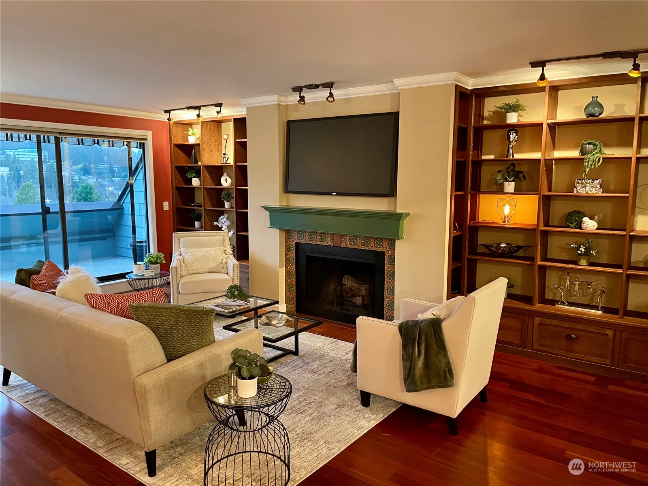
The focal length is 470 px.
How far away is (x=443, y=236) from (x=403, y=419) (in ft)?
6.19

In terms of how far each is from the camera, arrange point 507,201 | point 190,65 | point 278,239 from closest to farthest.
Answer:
1. point 190,65
2. point 507,201
3. point 278,239

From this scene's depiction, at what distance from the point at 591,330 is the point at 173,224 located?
5684mm

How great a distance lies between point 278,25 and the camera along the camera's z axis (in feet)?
9.32

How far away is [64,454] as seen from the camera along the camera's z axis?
277cm

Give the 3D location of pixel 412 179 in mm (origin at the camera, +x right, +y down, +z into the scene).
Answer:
(867, -624, 4621)

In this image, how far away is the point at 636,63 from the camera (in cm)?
360

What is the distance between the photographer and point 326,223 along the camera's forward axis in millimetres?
5211

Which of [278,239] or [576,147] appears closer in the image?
[576,147]

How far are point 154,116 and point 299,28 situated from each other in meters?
4.60

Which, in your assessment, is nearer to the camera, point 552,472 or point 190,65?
point 552,472

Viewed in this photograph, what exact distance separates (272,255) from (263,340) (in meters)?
2.19

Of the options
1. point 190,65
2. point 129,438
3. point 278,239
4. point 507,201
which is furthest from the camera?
point 278,239

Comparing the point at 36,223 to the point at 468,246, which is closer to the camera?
the point at 468,246

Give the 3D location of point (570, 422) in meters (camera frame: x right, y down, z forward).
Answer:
(1.69, 1.23, 3.23)

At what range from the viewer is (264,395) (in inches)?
98.8

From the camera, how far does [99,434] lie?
2.99m

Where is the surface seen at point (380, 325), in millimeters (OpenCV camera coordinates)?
(383, 554, 3156)

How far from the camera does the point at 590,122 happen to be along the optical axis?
13.5 ft

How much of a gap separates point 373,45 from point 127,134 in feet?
14.9

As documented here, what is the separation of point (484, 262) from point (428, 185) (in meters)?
1.10

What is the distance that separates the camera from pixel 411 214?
4672mm

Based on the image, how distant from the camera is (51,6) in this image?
254cm
